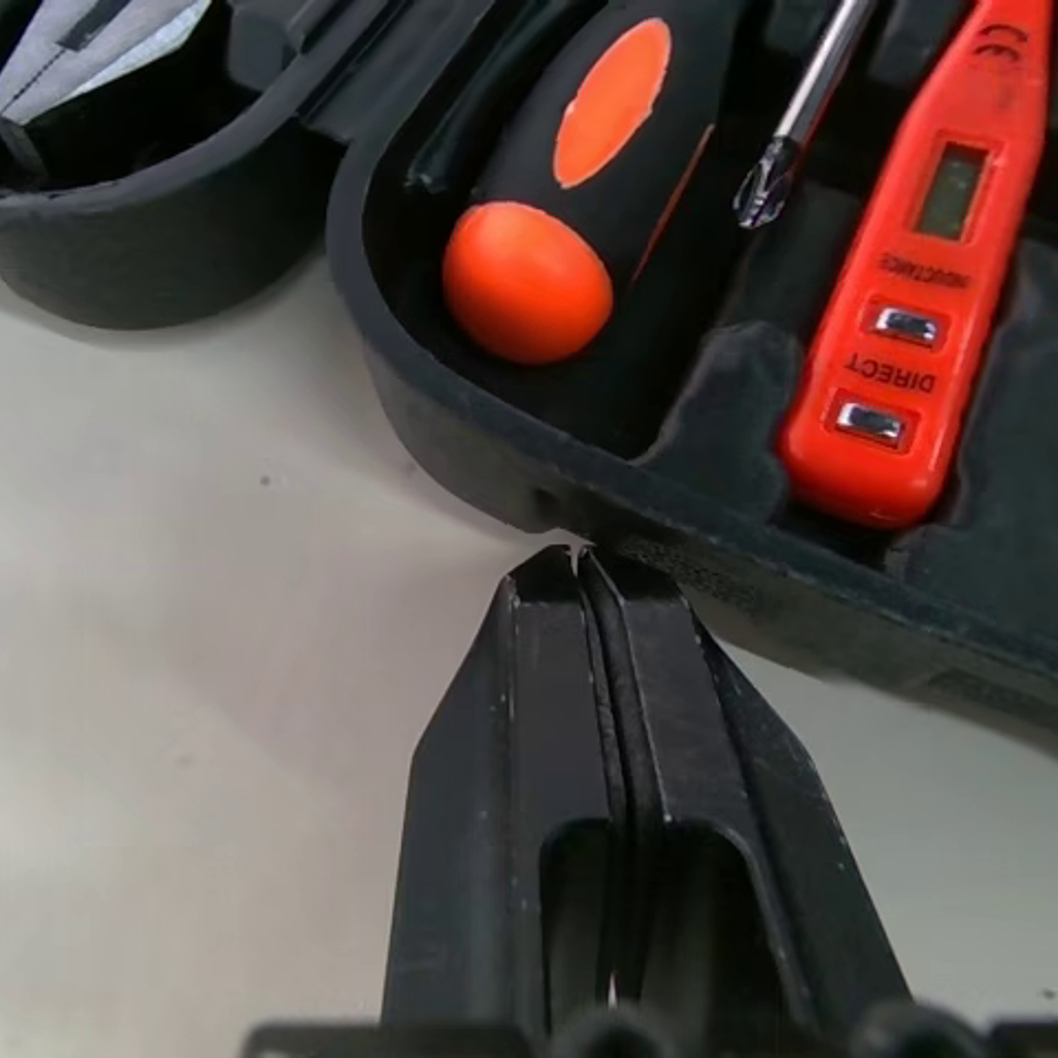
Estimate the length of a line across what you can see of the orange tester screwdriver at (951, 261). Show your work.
True size ≈ 1.8 cm
Endpoints: (856, 230), (1003, 278)
Size in pixels = √((1003 − 856)² + (278 − 230)²) = 155 px
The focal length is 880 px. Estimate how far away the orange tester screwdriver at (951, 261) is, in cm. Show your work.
Depth = focal length × true size / size in pixels = 880 × 1.8 / 155 = 10.2 cm
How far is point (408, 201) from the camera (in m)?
0.10
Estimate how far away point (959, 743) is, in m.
0.10
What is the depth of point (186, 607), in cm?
10.4
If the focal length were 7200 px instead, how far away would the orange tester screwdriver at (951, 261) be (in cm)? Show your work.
Depth = focal length × true size / size in pixels = 7200 × 1.8 / 155 = 83.6 cm
